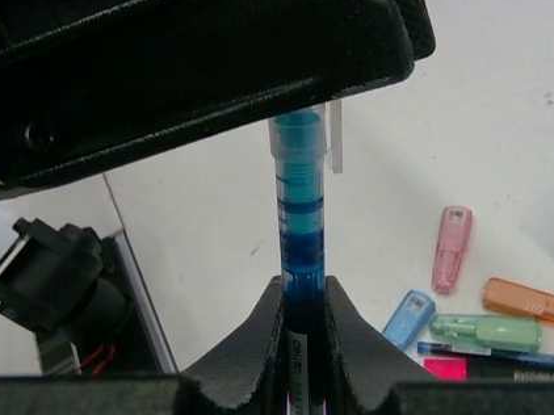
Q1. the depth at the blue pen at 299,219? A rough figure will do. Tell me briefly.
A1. Approximately 4in.

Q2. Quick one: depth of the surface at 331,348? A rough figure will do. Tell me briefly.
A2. 4in from the camera.

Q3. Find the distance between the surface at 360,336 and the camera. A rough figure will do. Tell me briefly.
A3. Around 4in.

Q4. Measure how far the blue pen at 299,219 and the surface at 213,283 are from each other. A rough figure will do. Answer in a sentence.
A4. My estimate is 17in.

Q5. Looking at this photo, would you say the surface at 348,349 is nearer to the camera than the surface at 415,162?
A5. Yes

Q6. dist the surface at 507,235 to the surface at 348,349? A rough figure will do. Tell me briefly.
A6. Close to 16in.

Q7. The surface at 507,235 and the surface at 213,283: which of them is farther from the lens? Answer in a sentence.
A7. The surface at 213,283 is further.

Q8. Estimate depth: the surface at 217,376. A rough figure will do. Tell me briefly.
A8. Somewhere near 3in.

